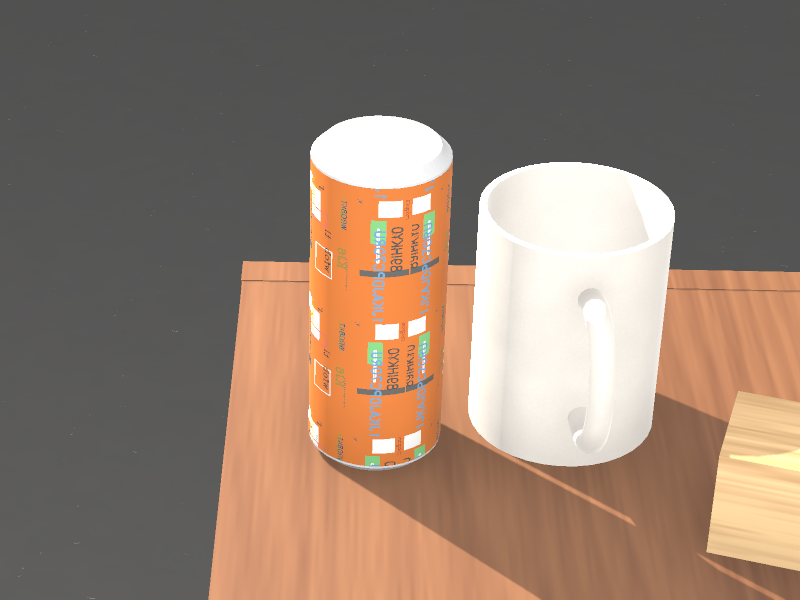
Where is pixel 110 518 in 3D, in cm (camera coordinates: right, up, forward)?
(-40.3, -30.5, 291.3)

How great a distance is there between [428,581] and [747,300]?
251 millimetres

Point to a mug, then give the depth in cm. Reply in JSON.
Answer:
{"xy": [568, 311], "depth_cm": 79.5}

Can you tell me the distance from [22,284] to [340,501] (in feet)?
8.84

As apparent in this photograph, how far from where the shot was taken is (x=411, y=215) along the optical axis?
0.77 m

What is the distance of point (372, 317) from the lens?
78.5 cm

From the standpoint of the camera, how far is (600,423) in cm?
77.9

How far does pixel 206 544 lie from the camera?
2870mm

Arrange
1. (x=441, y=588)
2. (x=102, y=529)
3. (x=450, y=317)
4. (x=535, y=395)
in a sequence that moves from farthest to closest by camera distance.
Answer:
(x=102, y=529)
(x=450, y=317)
(x=535, y=395)
(x=441, y=588)

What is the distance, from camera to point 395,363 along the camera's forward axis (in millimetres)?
797

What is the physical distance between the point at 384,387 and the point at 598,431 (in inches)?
3.31

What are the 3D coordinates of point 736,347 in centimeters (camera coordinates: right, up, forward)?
(14.7, -2.1, 91.1)

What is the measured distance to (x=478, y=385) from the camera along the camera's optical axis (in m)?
0.84

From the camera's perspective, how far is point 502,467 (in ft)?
2.73

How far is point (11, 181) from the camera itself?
12.250ft

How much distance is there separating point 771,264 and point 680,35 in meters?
0.93

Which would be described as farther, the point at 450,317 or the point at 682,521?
the point at 450,317

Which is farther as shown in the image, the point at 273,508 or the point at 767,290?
the point at 767,290
